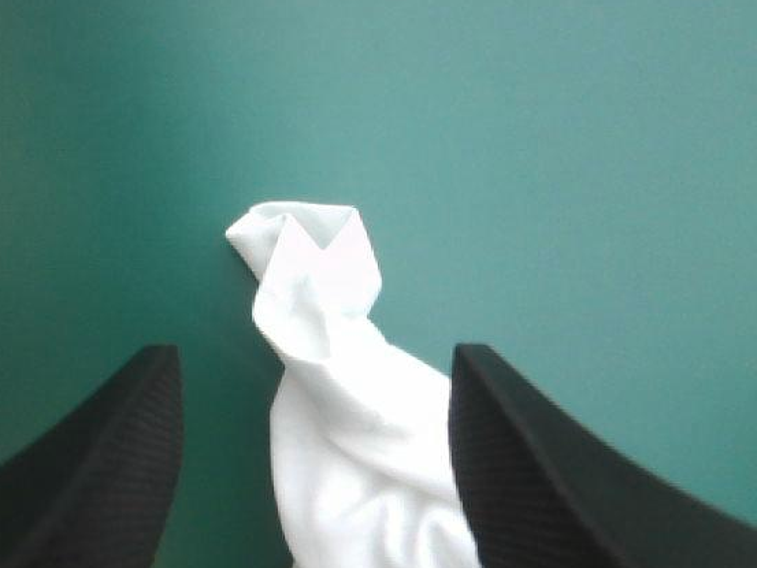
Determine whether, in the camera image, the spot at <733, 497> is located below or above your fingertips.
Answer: Below.
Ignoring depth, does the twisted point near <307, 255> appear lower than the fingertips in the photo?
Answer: No.
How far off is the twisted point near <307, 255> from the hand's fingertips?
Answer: 85 mm.
